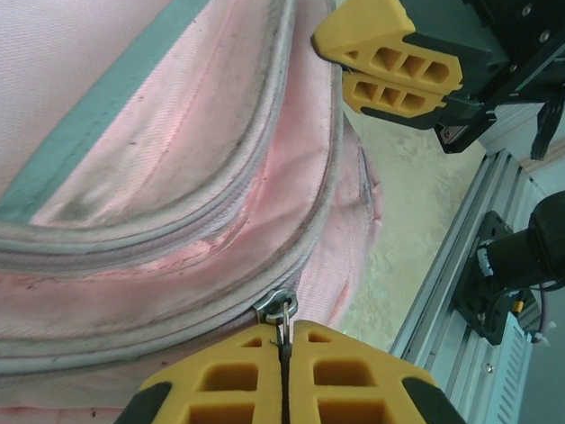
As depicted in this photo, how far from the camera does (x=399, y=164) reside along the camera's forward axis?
1.475ft

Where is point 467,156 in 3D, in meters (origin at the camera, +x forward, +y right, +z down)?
(0.557, 0.295, -0.089)

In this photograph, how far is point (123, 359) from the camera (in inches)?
3.55

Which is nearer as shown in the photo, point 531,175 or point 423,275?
point 423,275

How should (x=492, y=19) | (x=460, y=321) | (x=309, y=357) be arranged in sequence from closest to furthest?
1. (x=309, y=357)
2. (x=492, y=19)
3. (x=460, y=321)

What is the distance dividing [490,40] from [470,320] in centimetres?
32.2

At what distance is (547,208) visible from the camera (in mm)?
365

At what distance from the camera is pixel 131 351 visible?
3.48 inches

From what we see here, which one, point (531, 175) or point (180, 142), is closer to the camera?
point (180, 142)

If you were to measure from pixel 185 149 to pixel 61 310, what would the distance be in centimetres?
9.7

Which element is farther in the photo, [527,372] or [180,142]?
[527,372]

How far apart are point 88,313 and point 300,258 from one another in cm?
5.9

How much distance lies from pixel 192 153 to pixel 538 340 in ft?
1.577

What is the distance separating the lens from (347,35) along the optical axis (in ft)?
0.476

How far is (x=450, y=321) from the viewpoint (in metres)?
0.370

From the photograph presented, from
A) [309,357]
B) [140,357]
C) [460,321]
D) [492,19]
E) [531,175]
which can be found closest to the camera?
[309,357]

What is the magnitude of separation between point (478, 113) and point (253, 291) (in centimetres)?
14.9

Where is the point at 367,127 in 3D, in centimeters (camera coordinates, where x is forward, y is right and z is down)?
(44.8, 10.9, -10.8)

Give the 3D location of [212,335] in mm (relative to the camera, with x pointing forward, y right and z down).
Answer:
(92, -18, 32)

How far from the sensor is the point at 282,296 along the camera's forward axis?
0.096m

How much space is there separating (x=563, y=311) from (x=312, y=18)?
21.40 inches

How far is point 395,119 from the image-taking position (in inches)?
7.04

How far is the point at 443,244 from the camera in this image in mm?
423
